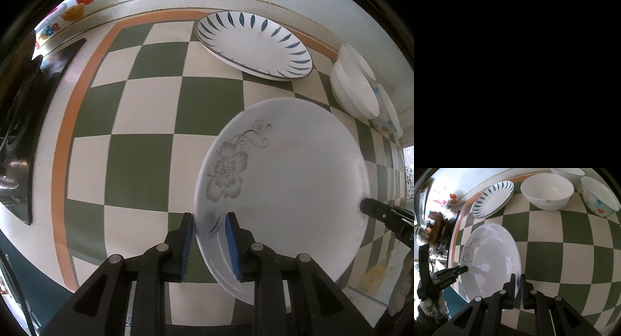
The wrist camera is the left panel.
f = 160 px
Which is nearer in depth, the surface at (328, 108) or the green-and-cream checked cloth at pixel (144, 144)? the green-and-cream checked cloth at pixel (144, 144)
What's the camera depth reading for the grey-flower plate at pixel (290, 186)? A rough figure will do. about 14 cm
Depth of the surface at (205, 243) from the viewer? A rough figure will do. about 11 cm
